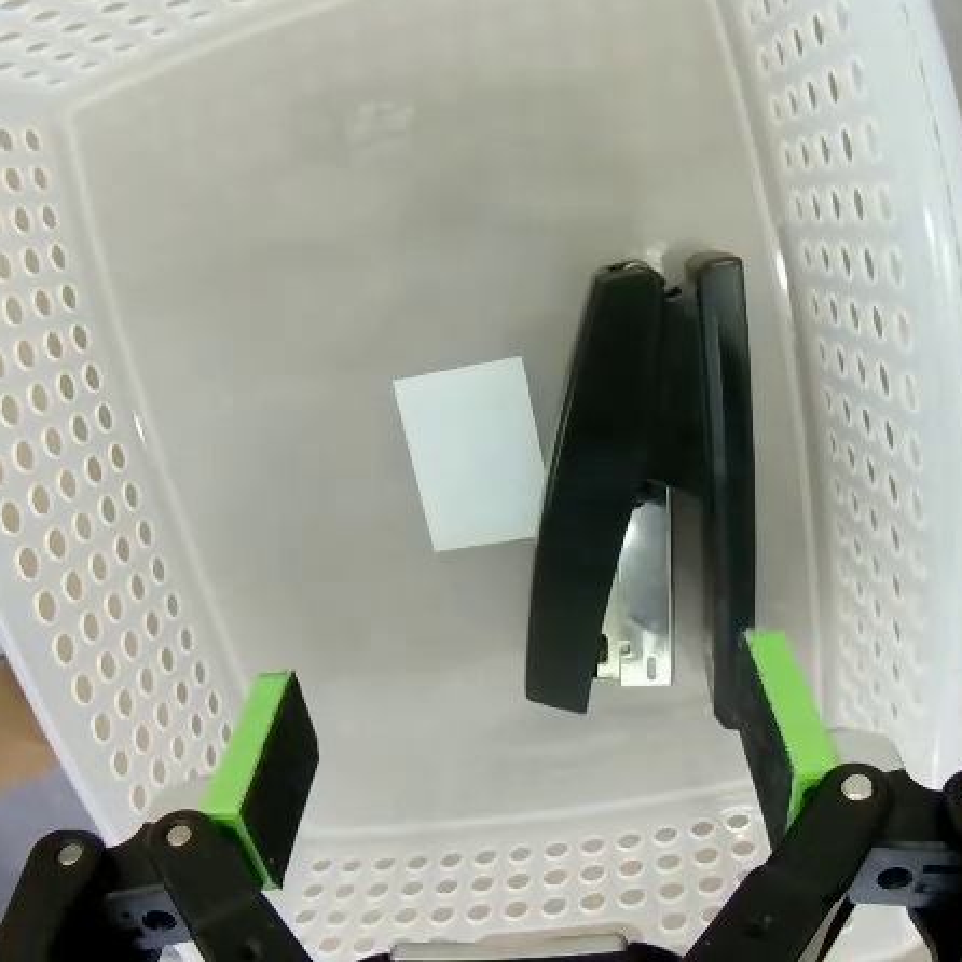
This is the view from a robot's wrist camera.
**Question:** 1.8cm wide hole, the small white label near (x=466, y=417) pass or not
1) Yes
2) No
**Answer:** 2)

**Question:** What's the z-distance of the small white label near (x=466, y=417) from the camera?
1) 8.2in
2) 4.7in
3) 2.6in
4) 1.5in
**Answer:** 1)

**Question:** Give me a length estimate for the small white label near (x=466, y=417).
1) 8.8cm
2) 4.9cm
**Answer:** 2)

